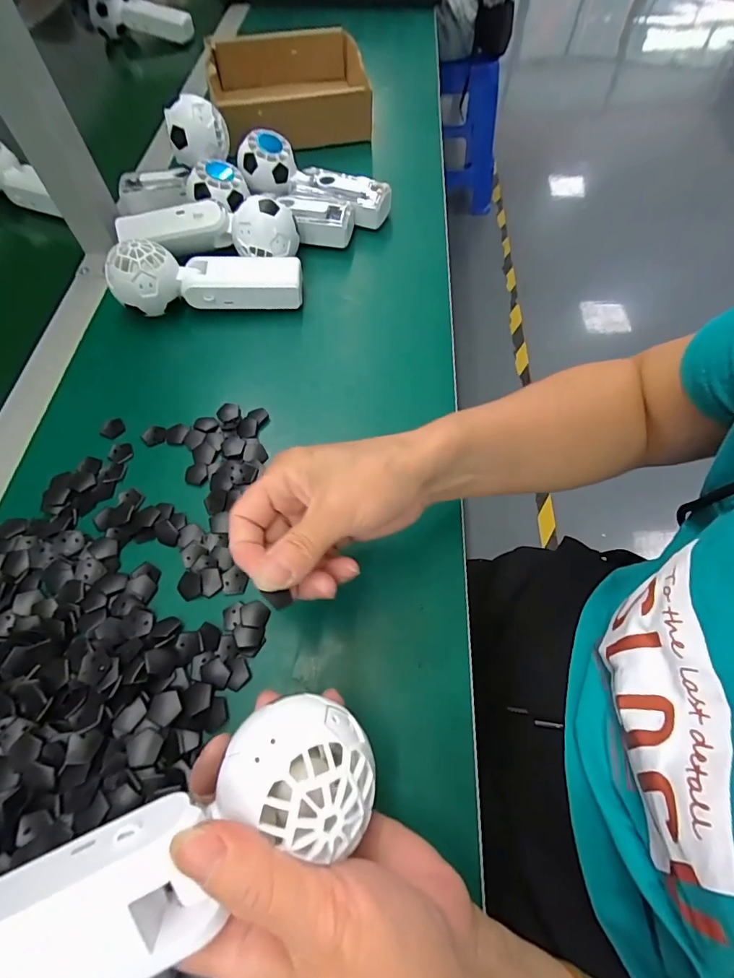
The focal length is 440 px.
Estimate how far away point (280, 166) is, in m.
0.44
